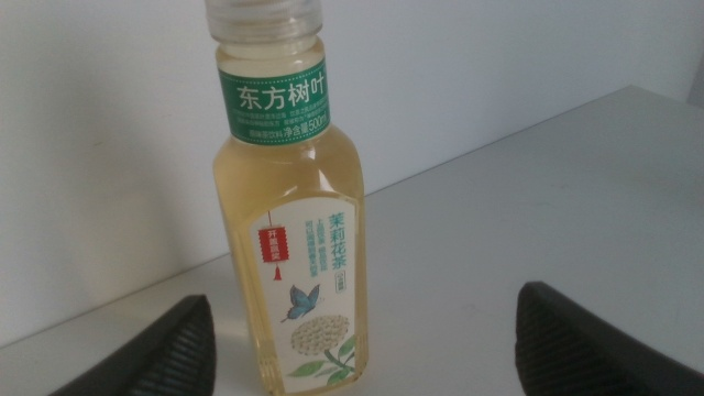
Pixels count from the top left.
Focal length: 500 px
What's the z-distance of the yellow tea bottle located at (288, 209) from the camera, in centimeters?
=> 20.1 centimeters.
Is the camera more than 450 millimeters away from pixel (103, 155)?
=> Nope.
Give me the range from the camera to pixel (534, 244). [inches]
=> 14.8 inches.
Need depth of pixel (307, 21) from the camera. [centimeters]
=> 18.0 centimeters.
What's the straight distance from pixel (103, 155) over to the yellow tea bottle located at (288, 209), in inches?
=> 5.7 inches.
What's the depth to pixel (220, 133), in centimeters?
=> 31.7 centimeters.
